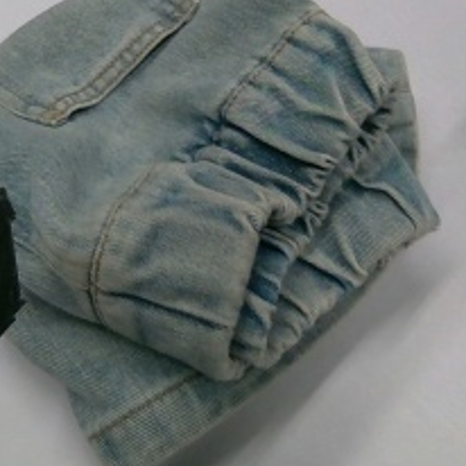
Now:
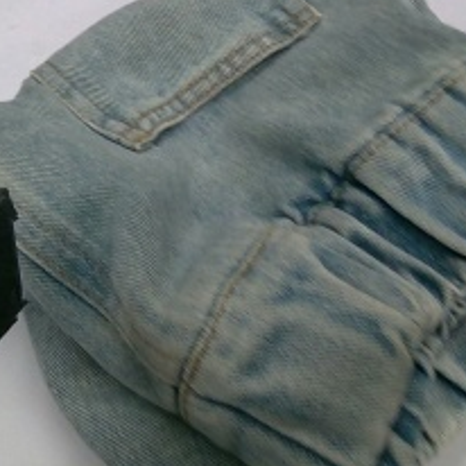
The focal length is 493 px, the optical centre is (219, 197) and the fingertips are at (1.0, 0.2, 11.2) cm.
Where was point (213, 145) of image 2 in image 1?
[125, 120]
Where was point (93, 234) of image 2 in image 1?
[16, 187]
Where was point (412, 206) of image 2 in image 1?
[269, 132]
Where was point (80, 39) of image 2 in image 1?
[2, 46]
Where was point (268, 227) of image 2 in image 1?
[155, 164]
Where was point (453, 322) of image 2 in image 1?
[317, 221]
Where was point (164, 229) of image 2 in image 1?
[74, 177]
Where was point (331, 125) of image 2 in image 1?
[208, 84]
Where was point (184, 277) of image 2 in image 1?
[89, 208]
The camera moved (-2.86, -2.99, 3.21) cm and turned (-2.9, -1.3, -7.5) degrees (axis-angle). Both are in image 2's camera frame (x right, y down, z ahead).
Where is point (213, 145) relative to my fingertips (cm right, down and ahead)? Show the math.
In image 1: (125, 120)
Lens distortion: small
Without the rotation = (125, 120) rotated by (2.9, 1.3, 7.5) degrees = (148, 84)
Shift in x = 148 - 213 = -65 px
Pixels from centre = 148 - 219 = -71 px
Depth = (focal length * move right - pixels from centre * move ahead) / shift = (493 * (-2.86) - (-71) * 3.21) / (-65) = (-1409.98 - (-227.91)) / (-65) = -1182.07 / (-65) = 18.2 cm
Right of the camera = (x - centre x) * depth / focal length = (213 - 219) * 18.2 / 493 = -0.2 cm
Down from the camera = (y - centre y) * depth / focal length = (145 - 197) * 18.2 / 493 = -1.9 cm
Offset = (right, down, depth) - fingertips = (-0.2, -1.9, 18.2) - (1.0, 0.2, 11.2) = (-1.2, -2.1, 7.0) cm
Between the fingers? no
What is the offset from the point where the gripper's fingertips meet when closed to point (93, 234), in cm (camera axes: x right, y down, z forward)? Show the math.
In image 1: (16, 187)
Lens distortion: small
Without the rotation = (16, 187) rotated by (2.9, 1.3, 7.5) degrees = (33, 137)
Shift in y = 137 - 234 = -97 px
Pixels from centre = 137 - 197 = -60 px
Depth = (focal length * move down - pixels from centre * move ahead) / shift = (493 * (-2.99) - (-60) * 3.21) / (-97) = (-1474.07 - (-192.6)) / (-97) = -1281.47 / (-97) = 13.2 cm
Right of the camera = (x - centre x) * depth / focal length = (93 - 219) * 13.2 / 493 = -3.4 cm
Down from the camera = (y - centre y) * depth / focal length = (234 - 197) * 13.2 / 493 = 1.0 cm
Offset = (right, down, depth) - fingertips = (-3.4, 1.0, 13.2) - (1.0, 0.2, 11.2) = (-4.4, 0.8, 2.0) cm
Between the fingers? no
